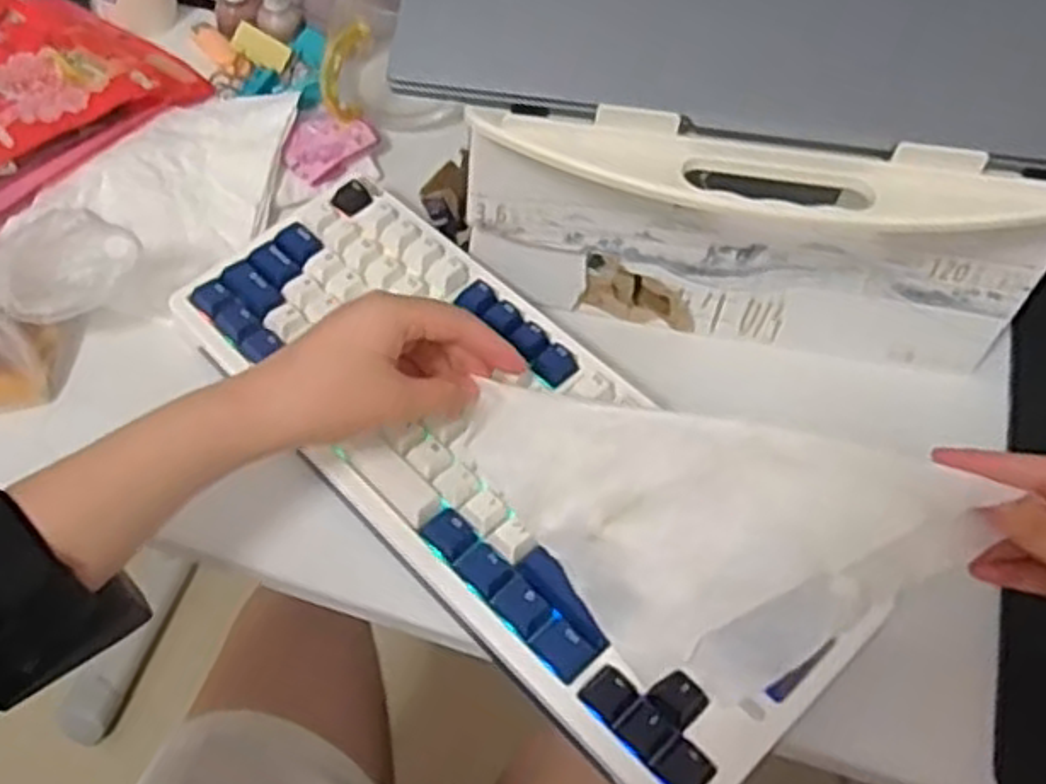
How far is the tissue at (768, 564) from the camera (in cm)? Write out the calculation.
Edges: (454, 445), (984, 546)
Actual span ≈ 22.4 cm
Apparent span = √((984 - 454)² + (546 - 445)²) = 540 px
Focal length ≈ 1000 px
Depth = focal length · actual span / apparent span = 1000 · 22.4 / 540 = 41.5 cm
